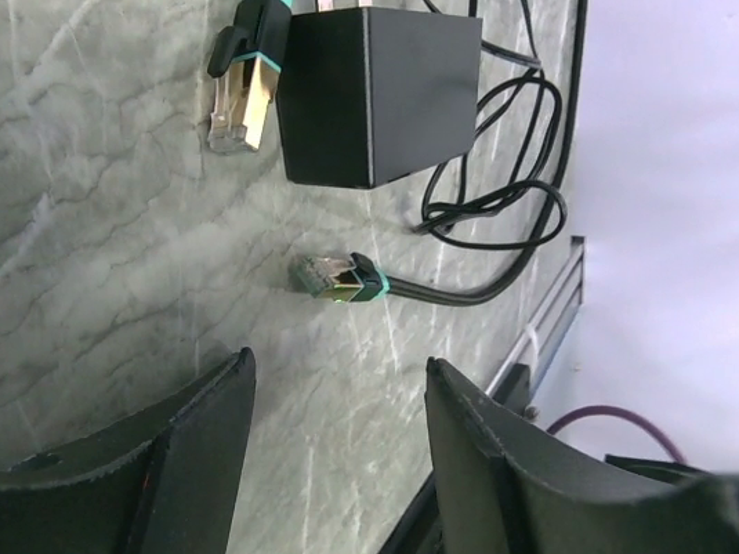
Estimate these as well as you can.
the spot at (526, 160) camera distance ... 34.6 cm
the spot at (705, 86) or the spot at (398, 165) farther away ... the spot at (705, 86)
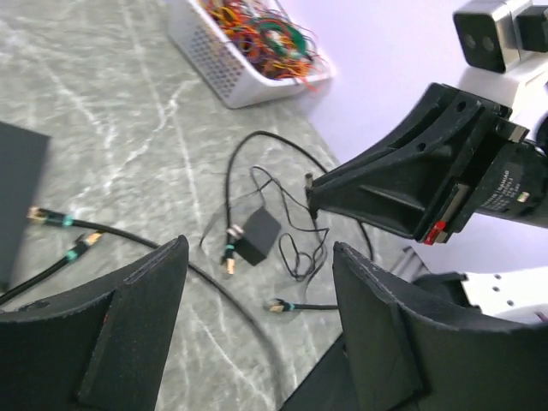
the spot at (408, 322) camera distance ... 6.6 cm
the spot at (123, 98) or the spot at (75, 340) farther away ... the spot at (123, 98)
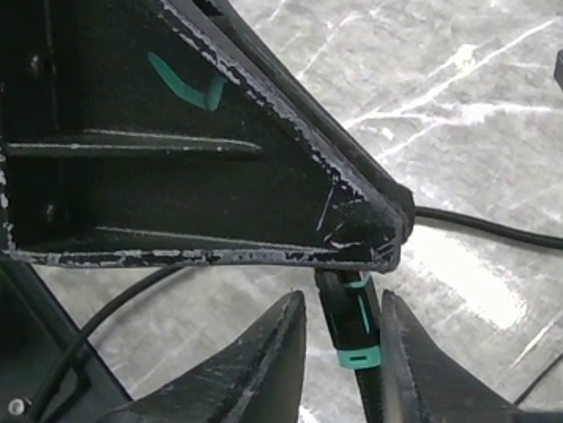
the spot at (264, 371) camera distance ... 9.9 cm
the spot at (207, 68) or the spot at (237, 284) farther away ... the spot at (237, 284)
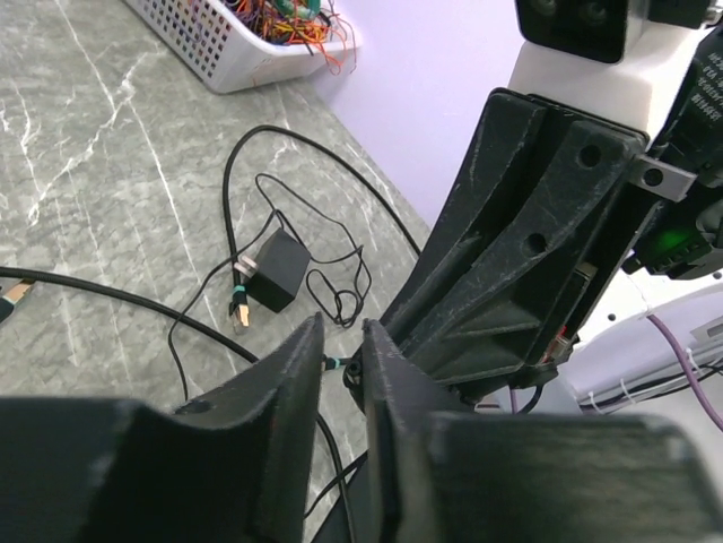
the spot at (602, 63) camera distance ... 15.0 cm
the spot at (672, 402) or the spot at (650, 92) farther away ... the spot at (672, 402)
